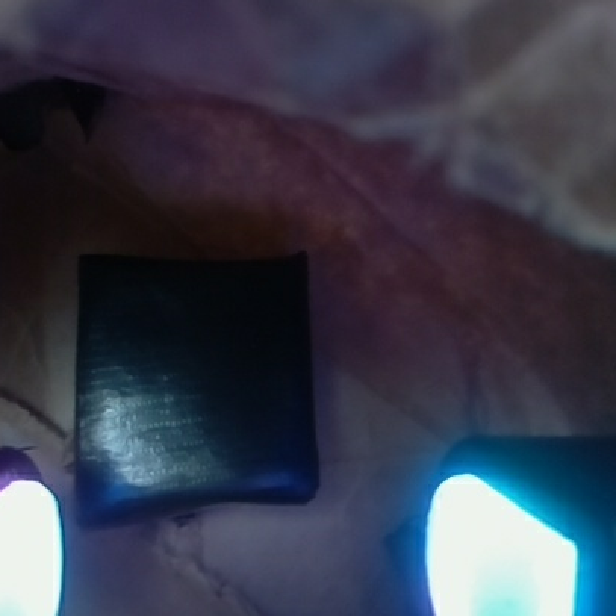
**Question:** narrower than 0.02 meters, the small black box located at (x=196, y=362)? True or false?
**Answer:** false

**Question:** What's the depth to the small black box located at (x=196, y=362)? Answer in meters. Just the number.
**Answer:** 0.09

